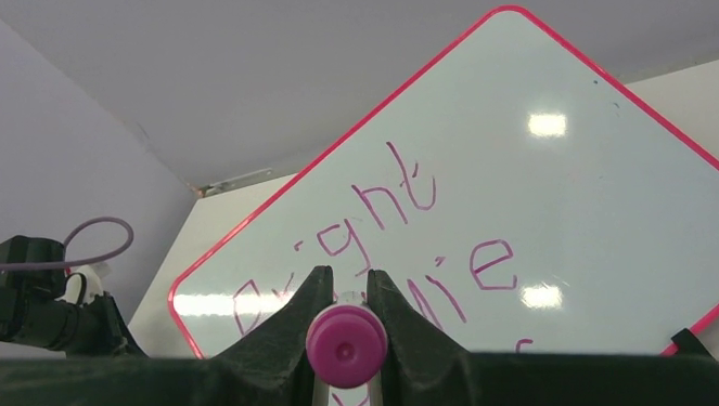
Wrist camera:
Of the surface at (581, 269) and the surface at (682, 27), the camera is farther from the surface at (682, 27).
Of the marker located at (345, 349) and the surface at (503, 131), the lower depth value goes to the marker located at (345, 349).
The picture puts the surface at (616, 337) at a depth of thirty-four centimetres.
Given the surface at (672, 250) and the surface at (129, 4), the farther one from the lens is the surface at (129, 4).
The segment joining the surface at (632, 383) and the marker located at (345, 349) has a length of six centimetres.
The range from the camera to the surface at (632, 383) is three centimetres.
